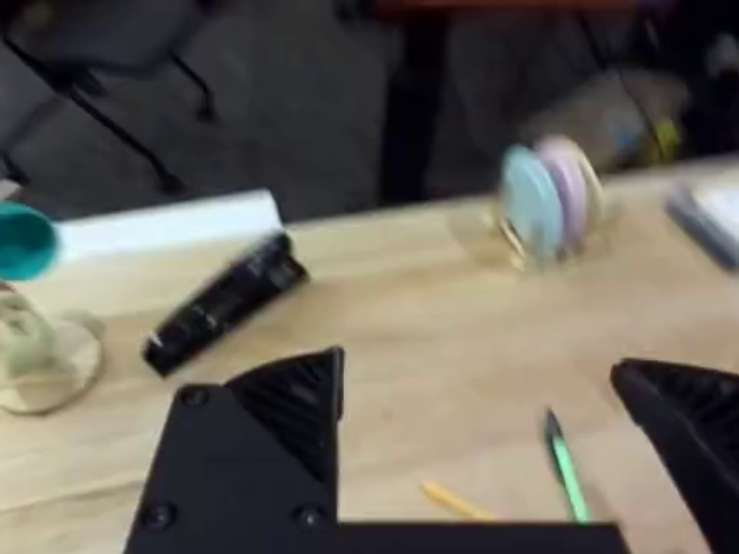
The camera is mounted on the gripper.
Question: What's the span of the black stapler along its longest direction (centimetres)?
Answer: 17.7cm

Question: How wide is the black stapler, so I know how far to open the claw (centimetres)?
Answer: 5.1cm

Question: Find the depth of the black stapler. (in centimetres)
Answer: 58.8cm

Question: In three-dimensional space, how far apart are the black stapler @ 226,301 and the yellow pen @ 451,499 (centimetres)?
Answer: 27.5cm

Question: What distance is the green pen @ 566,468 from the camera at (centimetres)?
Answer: 50.8cm

